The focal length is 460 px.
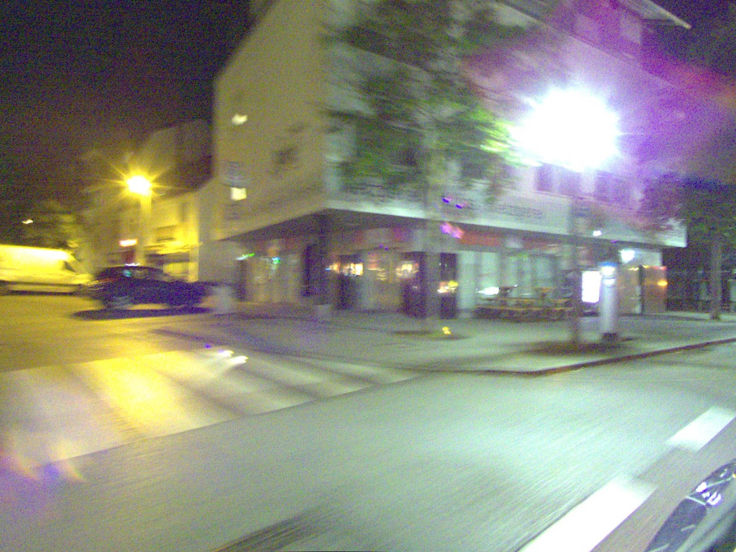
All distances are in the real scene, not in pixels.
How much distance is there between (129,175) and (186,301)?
70.8 ft

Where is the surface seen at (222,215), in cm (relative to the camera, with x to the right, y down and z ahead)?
(-675, -269, 2075)

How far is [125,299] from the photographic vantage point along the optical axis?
1579 cm

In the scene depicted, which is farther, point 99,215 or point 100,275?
point 99,215

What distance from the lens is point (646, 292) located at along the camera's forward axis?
2352 centimetres

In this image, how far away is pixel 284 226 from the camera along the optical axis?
16917mm

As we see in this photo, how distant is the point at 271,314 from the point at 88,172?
3422cm

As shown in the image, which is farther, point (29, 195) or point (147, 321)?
point (29, 195)

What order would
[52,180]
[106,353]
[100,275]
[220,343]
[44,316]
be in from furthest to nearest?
[52,180], [100,275], [44,316], [220,343], [106,353]

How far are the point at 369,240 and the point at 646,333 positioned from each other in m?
8.84

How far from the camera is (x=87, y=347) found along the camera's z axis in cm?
825

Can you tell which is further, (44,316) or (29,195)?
(29,195)

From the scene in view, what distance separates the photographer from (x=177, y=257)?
26840 mm

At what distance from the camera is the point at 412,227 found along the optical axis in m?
15.6

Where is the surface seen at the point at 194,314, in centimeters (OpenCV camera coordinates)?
(-597, 127, 1530)

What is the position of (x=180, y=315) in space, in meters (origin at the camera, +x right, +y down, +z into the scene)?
(-6.12, 1.25, 14.50)

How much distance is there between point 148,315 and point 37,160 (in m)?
20.1

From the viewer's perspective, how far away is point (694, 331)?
13.4 meters

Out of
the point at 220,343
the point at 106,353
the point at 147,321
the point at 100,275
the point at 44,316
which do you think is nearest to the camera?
the point at 106,353

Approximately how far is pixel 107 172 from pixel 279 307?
2698 centimetres

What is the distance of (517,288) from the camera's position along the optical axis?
18886 mm

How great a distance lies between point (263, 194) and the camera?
648 inches

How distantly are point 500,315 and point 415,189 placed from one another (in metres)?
6.22
